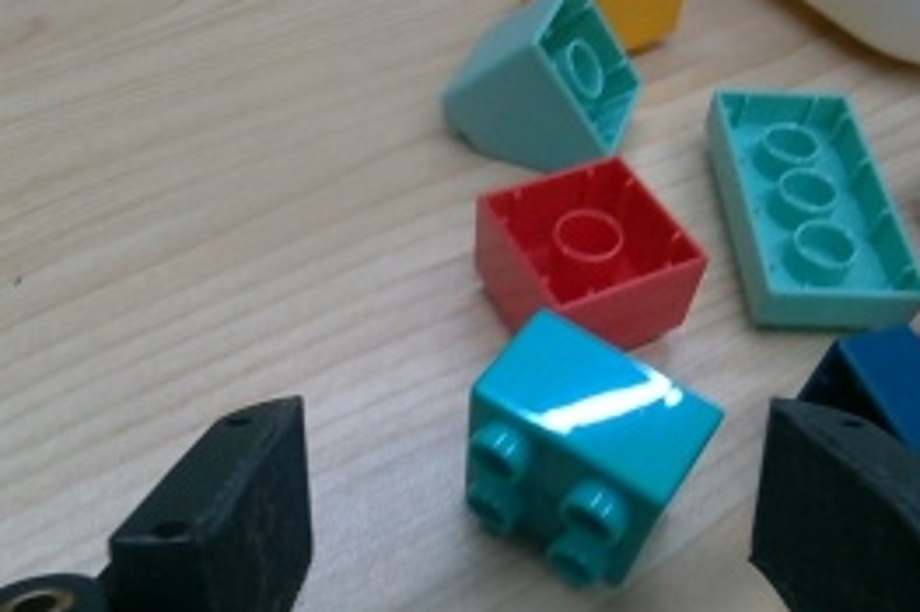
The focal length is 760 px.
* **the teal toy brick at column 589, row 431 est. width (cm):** 3.0
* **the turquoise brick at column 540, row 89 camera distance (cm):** 16.4
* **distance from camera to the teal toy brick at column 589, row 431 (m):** 0.105
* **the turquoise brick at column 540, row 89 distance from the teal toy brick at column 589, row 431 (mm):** 93
